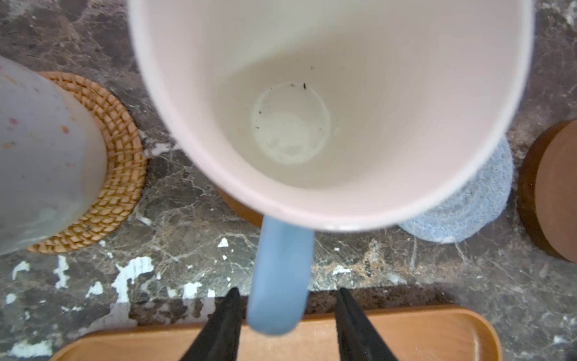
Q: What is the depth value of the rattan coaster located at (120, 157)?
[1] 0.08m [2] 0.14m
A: [2] 0.14m
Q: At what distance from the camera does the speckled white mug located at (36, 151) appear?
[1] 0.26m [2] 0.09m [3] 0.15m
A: [2] 0.09m
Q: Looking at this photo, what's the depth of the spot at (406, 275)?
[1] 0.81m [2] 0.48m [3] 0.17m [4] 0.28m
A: [3] 0.17m
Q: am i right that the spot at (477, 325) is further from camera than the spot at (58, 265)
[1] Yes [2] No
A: [1] Yes
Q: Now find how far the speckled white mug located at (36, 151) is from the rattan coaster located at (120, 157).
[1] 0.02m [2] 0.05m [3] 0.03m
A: [2] 0.05m
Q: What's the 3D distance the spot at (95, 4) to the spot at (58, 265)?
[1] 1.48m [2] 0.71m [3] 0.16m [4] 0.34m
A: [3] 0.16m
